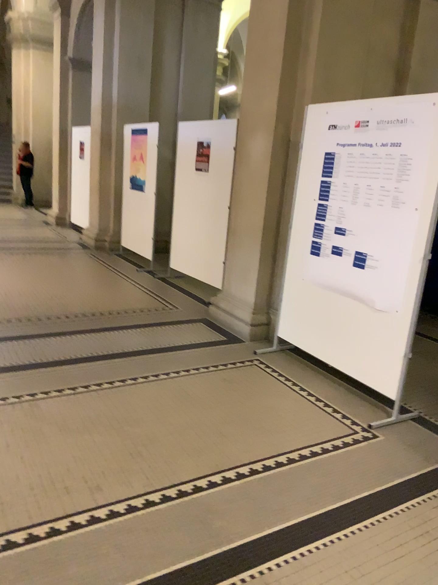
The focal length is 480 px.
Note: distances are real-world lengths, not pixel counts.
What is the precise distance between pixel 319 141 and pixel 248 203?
93 cm

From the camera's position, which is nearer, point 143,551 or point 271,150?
point 143,551

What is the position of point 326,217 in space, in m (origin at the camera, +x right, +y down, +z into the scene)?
(0.77, -0.49, 3.43)

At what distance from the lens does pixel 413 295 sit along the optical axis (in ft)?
9.32

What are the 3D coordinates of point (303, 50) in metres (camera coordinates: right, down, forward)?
(0.67, -1.84, 3.78)

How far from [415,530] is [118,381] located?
1891mm

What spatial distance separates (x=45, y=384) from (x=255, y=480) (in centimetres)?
146

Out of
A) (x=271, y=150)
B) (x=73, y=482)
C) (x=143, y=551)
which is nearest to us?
(x=143, y=551)

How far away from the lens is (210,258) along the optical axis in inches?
194

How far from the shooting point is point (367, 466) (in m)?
2.51

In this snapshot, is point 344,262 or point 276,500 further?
point 344,262

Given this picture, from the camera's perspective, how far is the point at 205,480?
2.26 meters

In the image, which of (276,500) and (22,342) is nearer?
(276,500)

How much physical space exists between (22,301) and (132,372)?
1.73 meters

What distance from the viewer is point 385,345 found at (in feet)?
9.84

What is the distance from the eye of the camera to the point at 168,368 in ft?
11.3

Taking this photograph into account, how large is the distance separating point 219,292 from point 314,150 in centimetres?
174

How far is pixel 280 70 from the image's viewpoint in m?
3.89

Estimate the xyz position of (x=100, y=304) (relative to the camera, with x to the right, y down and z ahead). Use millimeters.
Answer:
(-1139, 172, 4680)

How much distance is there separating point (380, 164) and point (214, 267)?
2.19m

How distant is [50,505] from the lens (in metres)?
1.98

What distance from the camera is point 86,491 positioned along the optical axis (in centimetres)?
209

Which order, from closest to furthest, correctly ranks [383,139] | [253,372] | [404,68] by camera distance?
[383,139] → [253,372] → [404,68]
